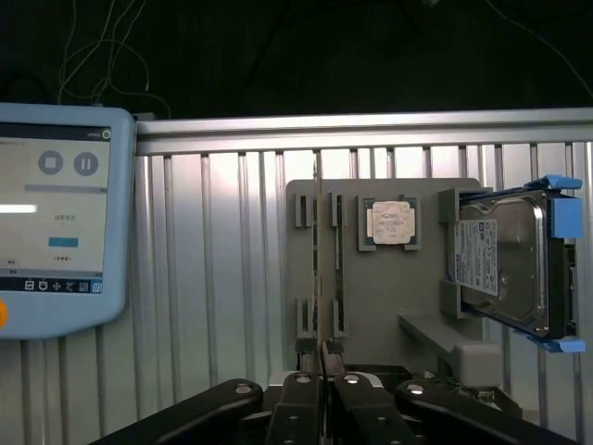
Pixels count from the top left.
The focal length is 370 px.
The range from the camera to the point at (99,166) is 357 millimetres.
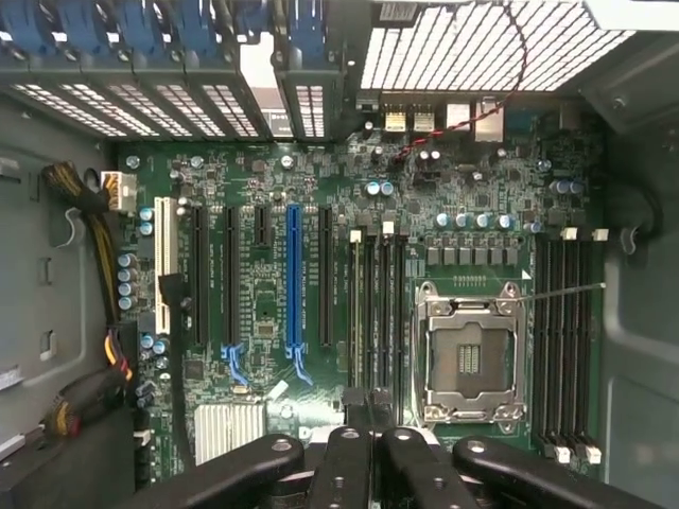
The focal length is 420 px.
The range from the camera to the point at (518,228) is 277 millimetres.
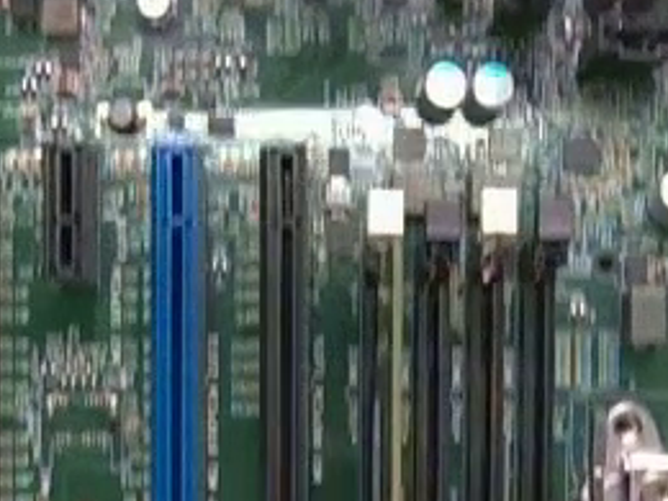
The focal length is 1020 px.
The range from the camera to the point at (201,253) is 194 millimetres.
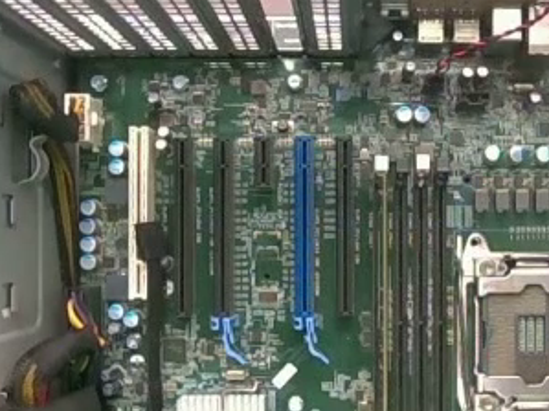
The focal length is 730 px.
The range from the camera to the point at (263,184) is 366 millimetres.
